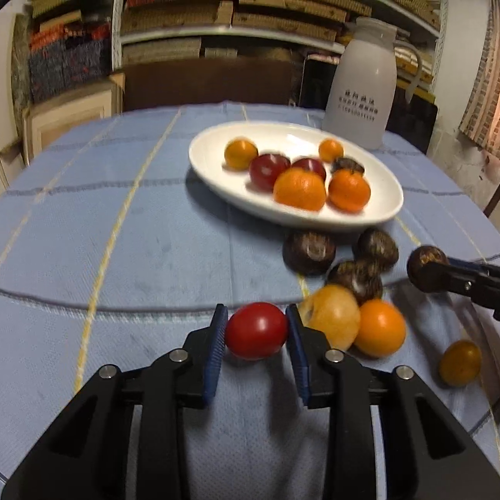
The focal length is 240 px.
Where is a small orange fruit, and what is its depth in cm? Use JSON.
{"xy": [298, 188], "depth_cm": 18.5}
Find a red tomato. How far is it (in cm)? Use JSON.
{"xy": [257, 330], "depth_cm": 10.4}
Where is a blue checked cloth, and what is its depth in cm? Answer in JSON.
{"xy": [187, 252], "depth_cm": 18.3}
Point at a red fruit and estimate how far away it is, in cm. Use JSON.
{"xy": [266, 167], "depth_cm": 21.5}
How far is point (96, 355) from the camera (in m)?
0.115
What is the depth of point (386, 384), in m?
0.066
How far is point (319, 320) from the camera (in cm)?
12.1
